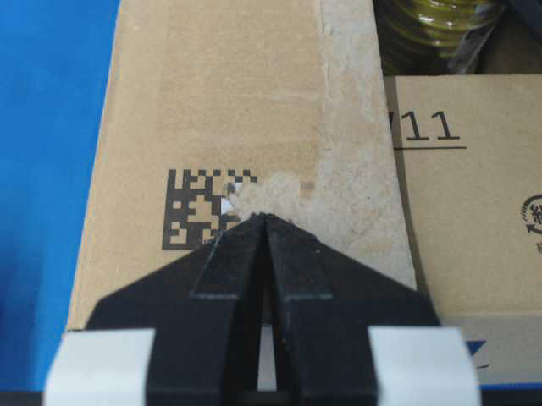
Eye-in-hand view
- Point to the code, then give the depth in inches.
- (195, 211), 6.8 inches
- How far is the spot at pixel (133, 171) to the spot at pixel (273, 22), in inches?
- Measured point to point, the spot at pixel (133, 171) and the spot at pixel (273, 22) are 3.2 inches apart.
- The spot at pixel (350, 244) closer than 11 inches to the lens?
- Yes.
